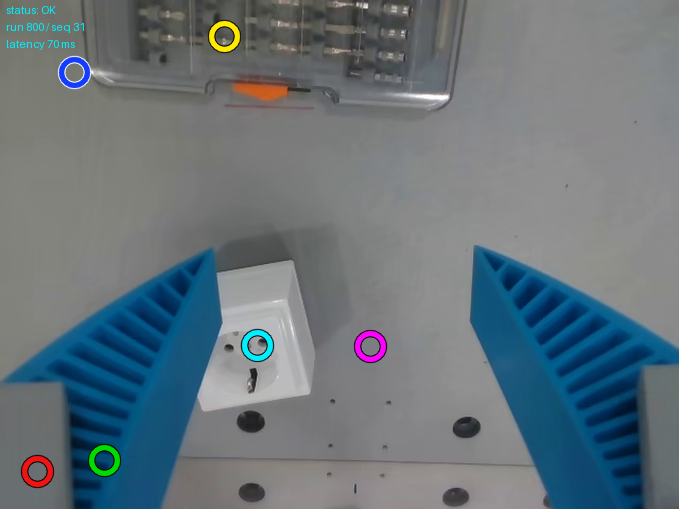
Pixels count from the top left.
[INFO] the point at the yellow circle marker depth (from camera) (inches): 11.6
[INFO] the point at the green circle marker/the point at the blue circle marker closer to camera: point at the green circle marker
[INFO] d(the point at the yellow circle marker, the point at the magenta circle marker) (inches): 7.7
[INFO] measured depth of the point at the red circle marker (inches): 3.4
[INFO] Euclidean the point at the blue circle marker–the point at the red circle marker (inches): 10.9
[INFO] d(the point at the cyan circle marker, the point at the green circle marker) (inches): 10.1
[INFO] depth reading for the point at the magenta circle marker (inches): 15.4
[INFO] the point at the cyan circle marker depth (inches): 13.9
